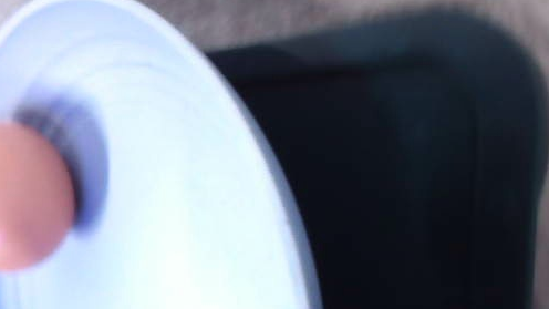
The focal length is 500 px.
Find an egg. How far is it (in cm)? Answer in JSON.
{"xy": [9, 210], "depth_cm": 16.3}
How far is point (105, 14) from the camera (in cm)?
14.0
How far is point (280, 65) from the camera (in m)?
0.14
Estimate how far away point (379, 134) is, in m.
0.12
